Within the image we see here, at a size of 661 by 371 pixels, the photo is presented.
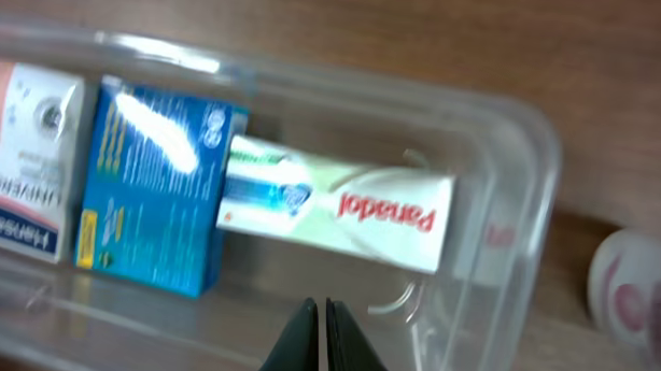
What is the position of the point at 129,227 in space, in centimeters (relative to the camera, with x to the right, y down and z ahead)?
(-11.3, 2.4, 19.5)

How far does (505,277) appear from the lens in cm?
20.0

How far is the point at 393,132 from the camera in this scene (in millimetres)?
207

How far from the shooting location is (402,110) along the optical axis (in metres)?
0.206

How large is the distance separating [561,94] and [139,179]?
238 mm

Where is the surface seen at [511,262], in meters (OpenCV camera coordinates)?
(0.103, 0.044, 0.197)

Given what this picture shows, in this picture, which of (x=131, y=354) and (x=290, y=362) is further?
(x=131, y=354)

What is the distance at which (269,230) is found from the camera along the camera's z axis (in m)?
0.186

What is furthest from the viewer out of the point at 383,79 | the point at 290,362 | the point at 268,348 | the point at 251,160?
the point at 268,348

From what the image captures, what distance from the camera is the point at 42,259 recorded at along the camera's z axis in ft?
0.666

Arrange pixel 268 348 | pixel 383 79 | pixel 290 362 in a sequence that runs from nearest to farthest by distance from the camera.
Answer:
pixel 290 362
pixel 383 79
pixel 268 348

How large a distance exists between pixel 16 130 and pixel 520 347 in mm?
311

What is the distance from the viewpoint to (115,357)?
248mm

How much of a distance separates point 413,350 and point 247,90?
7.56 inches

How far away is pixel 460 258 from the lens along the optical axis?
8.05 inches

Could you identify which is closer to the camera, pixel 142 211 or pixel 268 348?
pixel 142 211

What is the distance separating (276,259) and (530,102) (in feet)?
0.579

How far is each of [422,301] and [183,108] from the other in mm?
176

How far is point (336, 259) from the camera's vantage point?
21.7 cm

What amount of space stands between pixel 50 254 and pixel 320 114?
0.580 feet

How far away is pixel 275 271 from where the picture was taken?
0.224 meters

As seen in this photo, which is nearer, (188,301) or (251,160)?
(251,160)

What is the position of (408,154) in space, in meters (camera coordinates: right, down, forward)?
(0.046, -0.018, 0.206)
